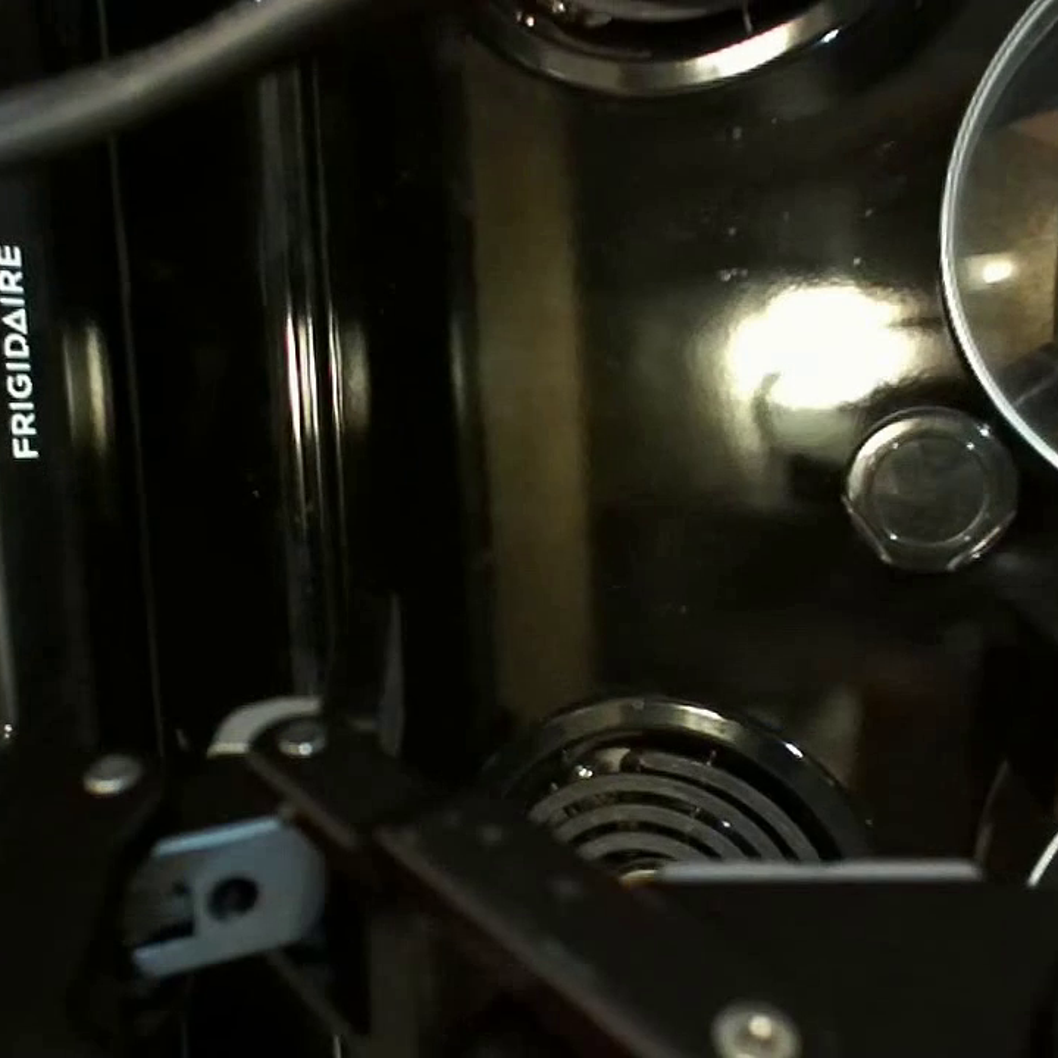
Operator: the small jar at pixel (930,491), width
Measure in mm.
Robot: About 43 millimetres across.
